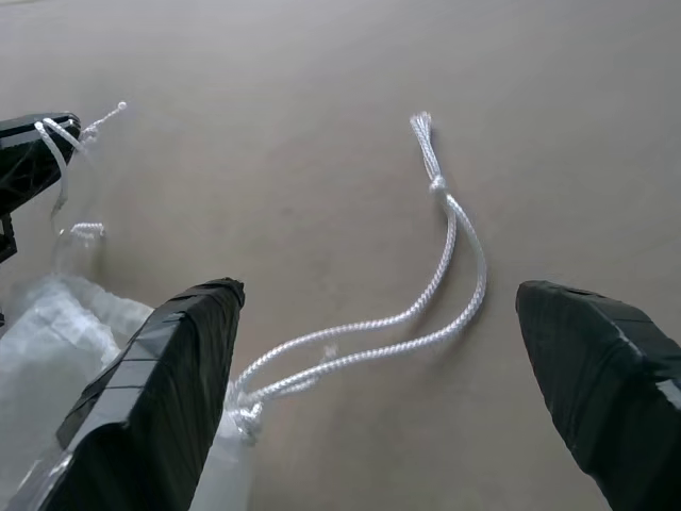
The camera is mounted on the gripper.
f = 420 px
**For this image, is the camera closer to the spot at pixel [555, 374] or not, when compared with the spot at pixel [339, 160]?
A: Yes B: No**
A

**For this image, is the camera closer to the spot at pixel [414, 328] or not, when compared with the spot at pixel [402, 136]?
A: Yes B: No**
A

**For this image, is the camera closer to the spot at pixel [479, 209] or not, when compared with the spot at pixel [261, 263]?
A: No B: Yes**
B

**What's the camera's distance to the spot at pixel [413, 204]?
A: 18.6 centimeters B: 11.6 centimeters C: 30.0 centimeters D: 7.2 centimeters**
A

**How much distance lies between the spot at pixel [555, 374] and the spot at pixel [402, 136], point to point?
A: 20.1 centimeters B: 10.1 centimeters C: 14.3 centimeters D: 7.2 centimeters**
C

**what's the real distance the spot at pixel [413, 204] to the spot at pixel [339, 160]
A: 2.3 centimeters B: 4.7 centimeters C: 3.3 centimeters**
B

